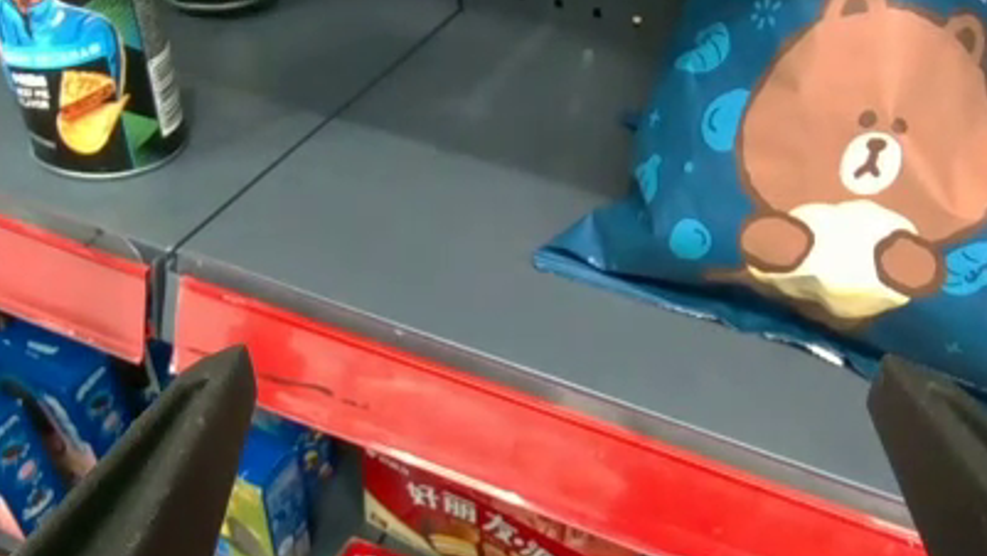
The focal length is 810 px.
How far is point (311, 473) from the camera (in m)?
0.66
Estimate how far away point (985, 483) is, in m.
0.09
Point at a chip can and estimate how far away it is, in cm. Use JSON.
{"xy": [67, 6], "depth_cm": 29.2}
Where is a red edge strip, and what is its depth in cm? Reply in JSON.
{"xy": [724, 525], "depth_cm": 26.7}
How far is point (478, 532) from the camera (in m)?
0.61
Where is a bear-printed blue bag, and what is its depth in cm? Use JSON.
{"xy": [921, 116], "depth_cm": 23.9}
